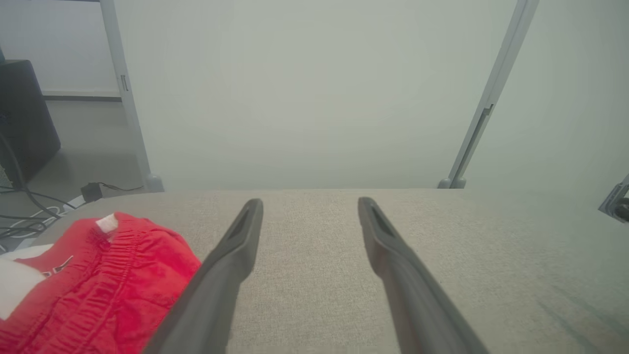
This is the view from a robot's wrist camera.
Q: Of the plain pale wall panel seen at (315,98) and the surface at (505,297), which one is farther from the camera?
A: the plain pale wall panel seen at (315,98)
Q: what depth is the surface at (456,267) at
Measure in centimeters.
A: 29.2 cm
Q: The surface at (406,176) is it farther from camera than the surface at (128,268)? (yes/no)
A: yes
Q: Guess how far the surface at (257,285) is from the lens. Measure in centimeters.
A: 24.7 cm
